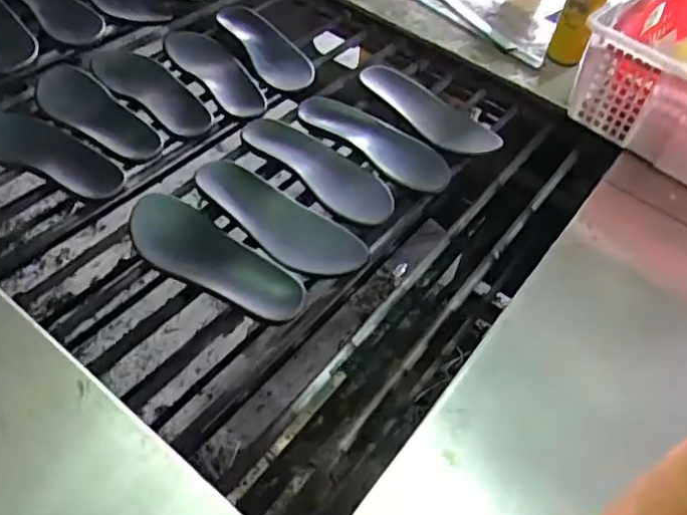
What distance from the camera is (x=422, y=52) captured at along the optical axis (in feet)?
3.389

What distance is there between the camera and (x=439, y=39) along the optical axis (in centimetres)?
101.5

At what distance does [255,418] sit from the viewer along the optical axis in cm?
139.0

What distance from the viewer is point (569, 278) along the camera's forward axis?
75.6 centimetres

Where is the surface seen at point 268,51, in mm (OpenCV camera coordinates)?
(-127, -351, 1003)

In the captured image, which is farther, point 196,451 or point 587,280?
point 196,451

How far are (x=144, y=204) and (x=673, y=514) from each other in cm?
63.5

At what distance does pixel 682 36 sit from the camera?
3.192 feet

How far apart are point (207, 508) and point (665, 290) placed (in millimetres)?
605

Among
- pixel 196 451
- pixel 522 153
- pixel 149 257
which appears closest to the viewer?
pixel 149 257

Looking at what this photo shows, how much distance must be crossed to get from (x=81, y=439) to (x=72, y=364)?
0.251ft

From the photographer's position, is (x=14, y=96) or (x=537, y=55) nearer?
(x=14, y=96)

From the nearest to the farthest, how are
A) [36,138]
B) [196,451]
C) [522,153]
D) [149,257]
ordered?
[149,257], [36,138], [522,153], [196,451]

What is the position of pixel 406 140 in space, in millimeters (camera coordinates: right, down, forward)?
(96, -179, 897)

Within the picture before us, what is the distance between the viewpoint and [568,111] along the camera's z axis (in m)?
0.939

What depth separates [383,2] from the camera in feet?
3.528

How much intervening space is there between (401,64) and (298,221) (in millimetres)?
445

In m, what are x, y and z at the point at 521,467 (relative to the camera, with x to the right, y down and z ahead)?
(0.179, 0.210, 0.605)

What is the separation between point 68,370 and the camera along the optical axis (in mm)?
614

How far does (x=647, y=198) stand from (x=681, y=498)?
0.540 metres

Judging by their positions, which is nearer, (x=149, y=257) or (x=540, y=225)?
(x=149, y=257)

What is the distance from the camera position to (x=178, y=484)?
1.876 feet

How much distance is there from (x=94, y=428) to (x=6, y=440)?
7.6 centimetres
